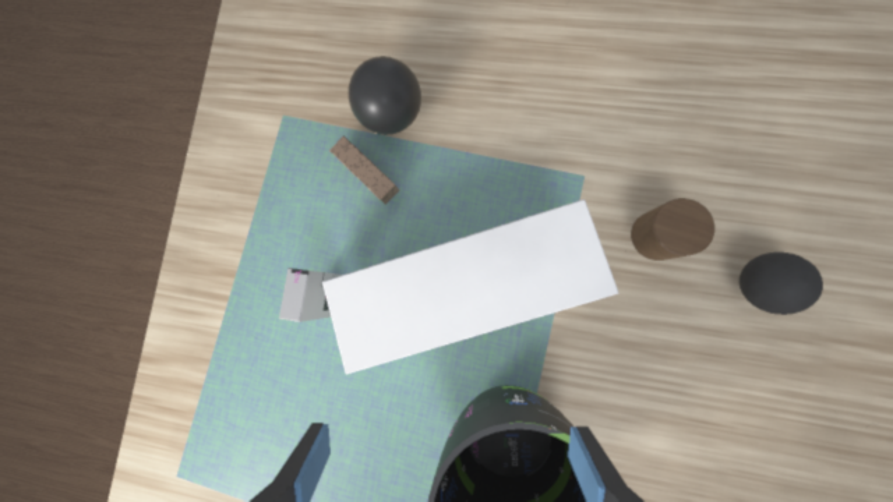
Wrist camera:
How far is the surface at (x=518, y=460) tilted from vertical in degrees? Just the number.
90

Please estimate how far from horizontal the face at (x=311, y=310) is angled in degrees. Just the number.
90

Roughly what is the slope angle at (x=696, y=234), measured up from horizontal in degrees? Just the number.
0

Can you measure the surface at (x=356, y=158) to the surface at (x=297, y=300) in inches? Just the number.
5

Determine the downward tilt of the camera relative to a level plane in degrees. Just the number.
81

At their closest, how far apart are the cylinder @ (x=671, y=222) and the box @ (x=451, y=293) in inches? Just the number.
2

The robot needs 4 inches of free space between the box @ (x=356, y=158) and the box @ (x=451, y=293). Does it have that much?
No

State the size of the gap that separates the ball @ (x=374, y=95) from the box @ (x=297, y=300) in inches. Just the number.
5

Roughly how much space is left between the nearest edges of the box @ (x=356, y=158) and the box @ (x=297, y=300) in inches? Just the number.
3

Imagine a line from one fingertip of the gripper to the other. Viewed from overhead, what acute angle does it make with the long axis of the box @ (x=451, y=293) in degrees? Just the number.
17

